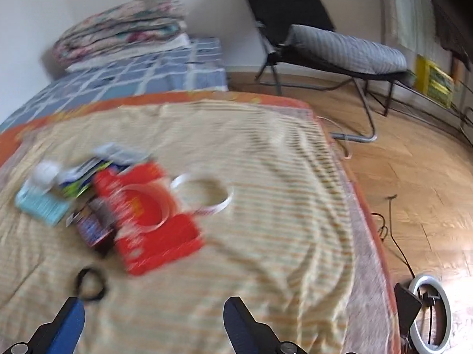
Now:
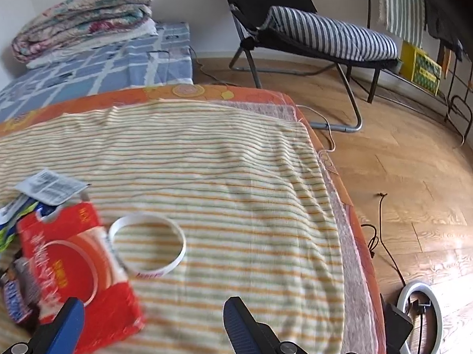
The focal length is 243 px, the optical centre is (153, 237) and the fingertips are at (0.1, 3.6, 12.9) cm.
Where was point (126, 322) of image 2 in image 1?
[190, 238]
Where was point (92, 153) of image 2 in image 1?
[150, 135]
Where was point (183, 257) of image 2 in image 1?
[229, 202]
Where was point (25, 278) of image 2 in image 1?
[103, 211]
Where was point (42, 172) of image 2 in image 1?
[109, 145]
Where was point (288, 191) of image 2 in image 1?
[305, 165]
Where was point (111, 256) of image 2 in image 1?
[175, 197]
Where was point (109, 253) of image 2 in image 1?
[174, 196]
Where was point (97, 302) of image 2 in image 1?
[166, 226]
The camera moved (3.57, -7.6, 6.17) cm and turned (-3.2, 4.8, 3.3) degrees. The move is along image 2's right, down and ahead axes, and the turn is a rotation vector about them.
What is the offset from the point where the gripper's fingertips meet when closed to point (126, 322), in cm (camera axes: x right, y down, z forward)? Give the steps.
Match in image 1: (190, 238)
Lens distortion: small
Corrected for the turn = (190, 238) rotated by (3.2, -4.8, -3.3) degrees = (169, 223)
Disparity in y = 223 − 322 = -99 px
Pixels from centre = 223 − 237 = -14 px
Depth = (focal length × move down − pixels from centre × move ahead) / disparity = (243 × (-7.6) − (-14) × 6.17) / (-99) = (-1846.8 − (-86.38)) / (-99) = -1760.42 / (-99) = 17.8 cm
Right of the camera ≈ -2.1 cm
Down from the camera ≈ 6.6 cm
From the fingertips = (right, down, depth) − fingertips = (-2.1, 6.6, 17.8) − (0.1, 3.6, 12.9) = (-2.2, 3.0, 4.9) cm
Would the fingertips close on that exact spot? no
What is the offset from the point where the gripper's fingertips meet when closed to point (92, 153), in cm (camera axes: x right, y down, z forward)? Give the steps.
Match in image 1: (150, 135)
Lens distortion: too large to triangulate
Depth ≈ 30.3 cm
Right of the camera ≈ -8.1 cm
Down from the camera ≈ -11.1 cm
From the fingertips = (right, down, depth) − fingertips = (-8.1, -11.1, 30.3) − (0.1, 3.6, 12.9) = (-8.2, -14.7, 17.4) cm
Would the fingertips close on that exact spot? no
